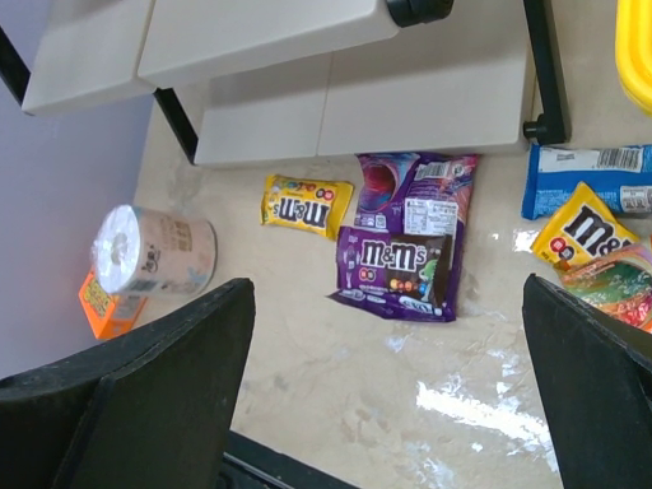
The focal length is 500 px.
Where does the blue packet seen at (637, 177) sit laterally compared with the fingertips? right: 17.6 cm
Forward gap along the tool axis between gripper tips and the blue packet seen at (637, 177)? 17.0 cm
